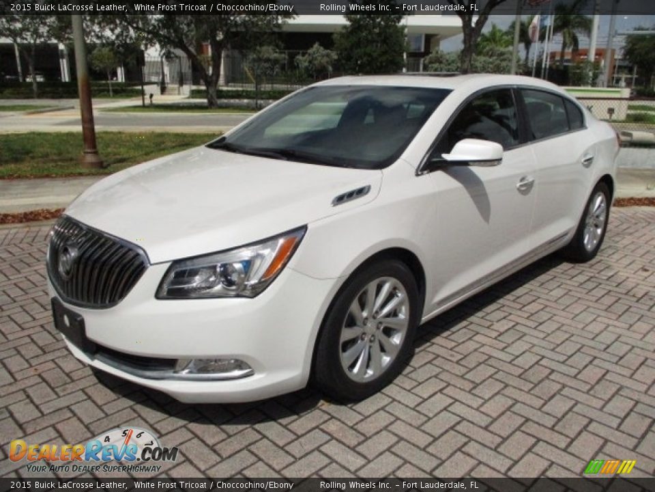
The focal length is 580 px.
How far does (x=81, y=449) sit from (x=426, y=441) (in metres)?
1.67

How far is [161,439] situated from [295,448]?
2.19ft

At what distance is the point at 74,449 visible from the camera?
279cm

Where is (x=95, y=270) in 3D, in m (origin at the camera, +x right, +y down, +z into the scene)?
(-1.10, 0.11, 2.76)

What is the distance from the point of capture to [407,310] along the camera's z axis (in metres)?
3.31

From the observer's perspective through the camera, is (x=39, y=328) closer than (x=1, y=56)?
Yes

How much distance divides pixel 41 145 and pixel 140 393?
11.3 metres

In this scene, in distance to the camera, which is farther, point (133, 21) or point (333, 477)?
point (133, 21)

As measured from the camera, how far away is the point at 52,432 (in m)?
2.91

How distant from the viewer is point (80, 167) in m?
9.82

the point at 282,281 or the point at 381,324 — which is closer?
the point at 282,281

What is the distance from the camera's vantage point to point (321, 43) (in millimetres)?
61438

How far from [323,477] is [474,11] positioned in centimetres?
2089

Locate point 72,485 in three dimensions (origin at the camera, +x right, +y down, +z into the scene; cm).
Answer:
(-112, 105, 257)

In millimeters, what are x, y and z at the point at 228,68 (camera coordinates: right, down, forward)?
(-6906, -12316, 40656)

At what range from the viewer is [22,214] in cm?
676

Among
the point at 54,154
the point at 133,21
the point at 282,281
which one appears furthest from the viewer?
the point at 133,21

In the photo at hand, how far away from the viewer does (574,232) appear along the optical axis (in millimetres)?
5207

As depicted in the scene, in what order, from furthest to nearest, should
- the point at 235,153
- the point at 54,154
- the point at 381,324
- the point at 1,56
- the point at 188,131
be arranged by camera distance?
the point at 1,56
the point at 188,131
the point at 54,154
the point at 235,153
the point at 381,324

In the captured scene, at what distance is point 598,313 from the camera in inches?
177

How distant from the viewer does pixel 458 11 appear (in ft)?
65.4

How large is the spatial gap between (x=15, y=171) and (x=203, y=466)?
8.38 metres

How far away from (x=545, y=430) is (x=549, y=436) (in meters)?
0.06
